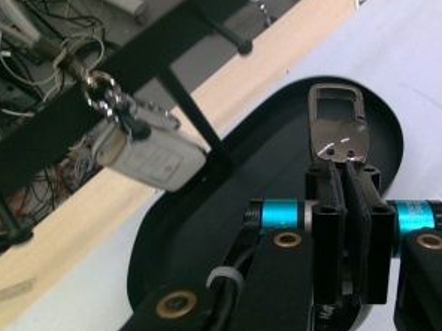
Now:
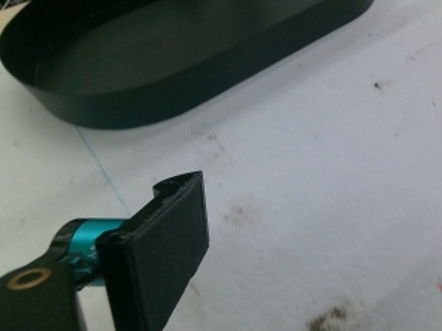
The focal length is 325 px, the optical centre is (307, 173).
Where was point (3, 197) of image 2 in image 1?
out of view
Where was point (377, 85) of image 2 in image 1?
hidden
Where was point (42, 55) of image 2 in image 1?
[146, 276]
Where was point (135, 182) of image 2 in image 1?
out of view
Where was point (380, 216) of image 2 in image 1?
out of view
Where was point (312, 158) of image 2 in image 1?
out of view
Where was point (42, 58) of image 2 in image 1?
[147, 279]
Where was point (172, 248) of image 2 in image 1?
on the gripper
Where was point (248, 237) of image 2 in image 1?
out of view
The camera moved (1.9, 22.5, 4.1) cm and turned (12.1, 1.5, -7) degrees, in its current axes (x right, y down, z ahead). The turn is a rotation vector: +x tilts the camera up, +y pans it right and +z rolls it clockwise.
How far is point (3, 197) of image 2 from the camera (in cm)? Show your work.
Match in image 1: out of view, so can't triangulate
Depth ≈ 17.7 cm
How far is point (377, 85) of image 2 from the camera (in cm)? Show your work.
Match in image 1: hidden, so can't triangulate
Depth ≈ 22.1 cm
